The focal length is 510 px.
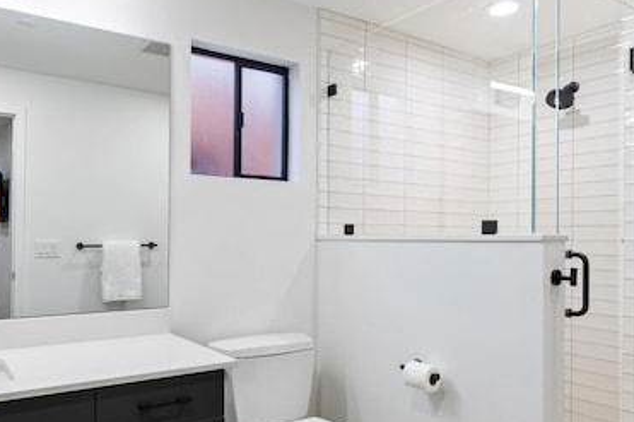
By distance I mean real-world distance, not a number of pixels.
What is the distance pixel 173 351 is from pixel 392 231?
141 centimetres

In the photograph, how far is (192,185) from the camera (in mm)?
2262

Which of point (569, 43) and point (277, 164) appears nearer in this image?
point (569, 43)

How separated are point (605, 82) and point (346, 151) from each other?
1184 millimetres

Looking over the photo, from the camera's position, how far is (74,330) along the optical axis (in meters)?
1.91

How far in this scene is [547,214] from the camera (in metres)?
2.00

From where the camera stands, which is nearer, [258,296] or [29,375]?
[29,375]

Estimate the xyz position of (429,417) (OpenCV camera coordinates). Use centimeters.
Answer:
(44, 83, 210)

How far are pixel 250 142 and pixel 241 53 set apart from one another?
0.44 m

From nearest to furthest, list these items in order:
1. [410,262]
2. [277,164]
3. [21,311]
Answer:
[21,311] < [410,262] < [277,164]

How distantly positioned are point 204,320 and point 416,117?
159cm

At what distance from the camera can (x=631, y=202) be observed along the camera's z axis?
8.10ft

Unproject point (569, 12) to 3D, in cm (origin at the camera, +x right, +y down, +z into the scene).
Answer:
(98, -78, 222)

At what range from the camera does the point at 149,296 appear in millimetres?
2110

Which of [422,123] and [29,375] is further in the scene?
[422,123]

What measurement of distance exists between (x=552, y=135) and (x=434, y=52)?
98cm

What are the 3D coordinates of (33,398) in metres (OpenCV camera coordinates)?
(-0.79, 0.52, 1.32)

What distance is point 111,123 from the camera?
205 centimetres

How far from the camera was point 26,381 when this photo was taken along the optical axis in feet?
4.46

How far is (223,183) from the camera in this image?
93.3 inches

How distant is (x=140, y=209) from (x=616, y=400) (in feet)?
7.63

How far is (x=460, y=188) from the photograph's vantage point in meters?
2.73

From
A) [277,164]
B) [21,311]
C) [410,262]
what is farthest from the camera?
[277,164]
